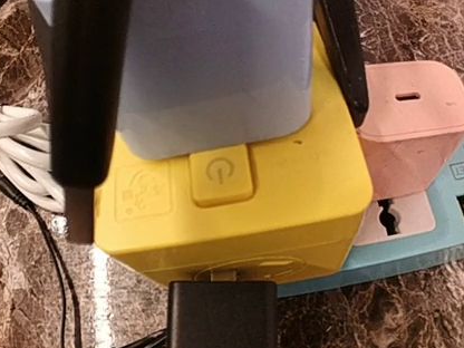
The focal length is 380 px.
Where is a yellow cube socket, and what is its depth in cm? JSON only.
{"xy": [271, 210], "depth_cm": 7.3}
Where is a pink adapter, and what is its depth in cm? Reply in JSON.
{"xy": [419, 118], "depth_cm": 9.6}
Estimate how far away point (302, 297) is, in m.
0.151
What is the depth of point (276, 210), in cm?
7.2
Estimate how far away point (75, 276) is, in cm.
17.1
